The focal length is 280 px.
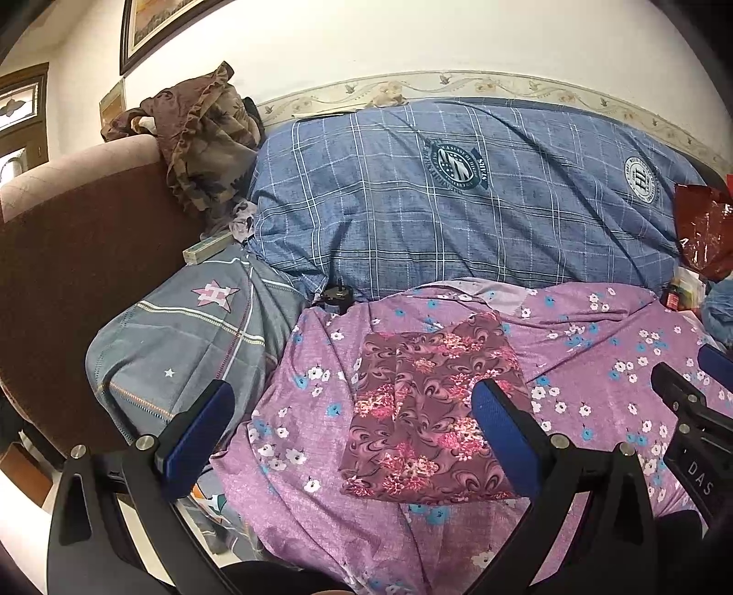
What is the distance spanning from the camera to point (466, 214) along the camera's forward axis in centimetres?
53.8

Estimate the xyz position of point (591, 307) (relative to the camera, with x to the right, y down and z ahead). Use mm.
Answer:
(473, 15, 409)

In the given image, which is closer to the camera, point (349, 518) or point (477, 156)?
point (349, 518)

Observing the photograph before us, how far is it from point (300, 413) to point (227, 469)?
13.3 cm

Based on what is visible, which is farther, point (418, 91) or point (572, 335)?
point (418, 91)

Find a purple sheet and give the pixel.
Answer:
[596,357]

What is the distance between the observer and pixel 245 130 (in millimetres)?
646

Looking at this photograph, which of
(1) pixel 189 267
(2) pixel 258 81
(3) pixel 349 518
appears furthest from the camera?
(2) pixel 258 81

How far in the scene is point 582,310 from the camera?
416 millimetres

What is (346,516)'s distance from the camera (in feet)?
0.781

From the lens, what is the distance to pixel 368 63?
65.4 centimetres

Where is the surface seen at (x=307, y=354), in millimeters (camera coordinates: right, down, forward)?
(-77, 91, 461)

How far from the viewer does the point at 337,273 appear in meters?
0.633

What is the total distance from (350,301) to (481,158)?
1.436ft

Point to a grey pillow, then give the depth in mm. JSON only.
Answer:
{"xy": [183, 339], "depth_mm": 402}

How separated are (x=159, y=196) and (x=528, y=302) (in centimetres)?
83.8

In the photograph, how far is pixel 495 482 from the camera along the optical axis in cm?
20.9

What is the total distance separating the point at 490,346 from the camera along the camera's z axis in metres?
0.377

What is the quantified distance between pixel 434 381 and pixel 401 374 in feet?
0.145
